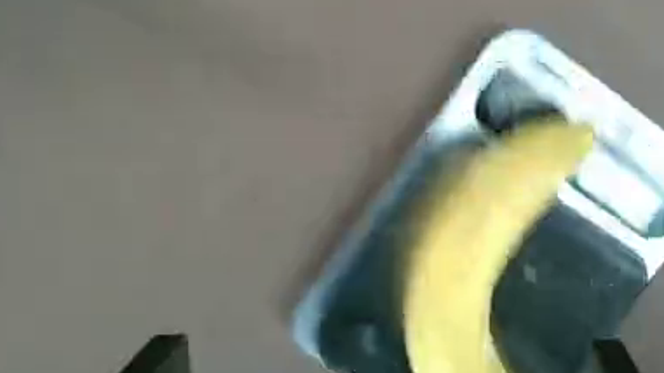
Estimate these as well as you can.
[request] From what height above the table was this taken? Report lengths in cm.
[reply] 34.5 cm
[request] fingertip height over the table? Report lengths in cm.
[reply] 20.3 cm
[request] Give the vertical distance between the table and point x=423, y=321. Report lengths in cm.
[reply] 4.2 cm
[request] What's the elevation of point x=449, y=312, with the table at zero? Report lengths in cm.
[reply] 4.6 cm
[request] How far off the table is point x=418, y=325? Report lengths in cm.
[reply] 4.1 cm
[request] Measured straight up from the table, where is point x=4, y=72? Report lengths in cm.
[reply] 0.0 cm
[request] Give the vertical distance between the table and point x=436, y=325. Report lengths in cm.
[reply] 4.6 cm
